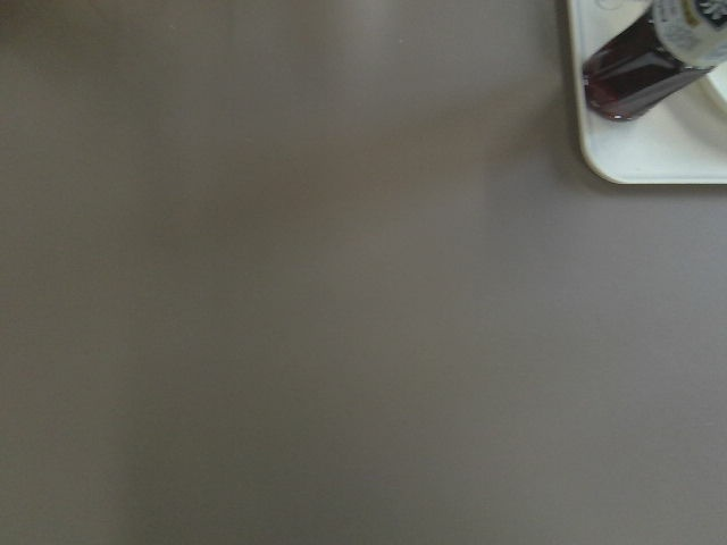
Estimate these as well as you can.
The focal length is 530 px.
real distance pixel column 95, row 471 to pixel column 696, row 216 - 53 cm
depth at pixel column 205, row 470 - 38 cm
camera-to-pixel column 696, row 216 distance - 47 cm
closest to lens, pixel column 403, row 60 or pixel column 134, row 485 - Pixel column 134, row 485
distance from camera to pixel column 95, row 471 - 37 cm
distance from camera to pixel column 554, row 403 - 43 cm
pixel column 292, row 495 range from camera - 39 cm
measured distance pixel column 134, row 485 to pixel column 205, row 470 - 5 cm
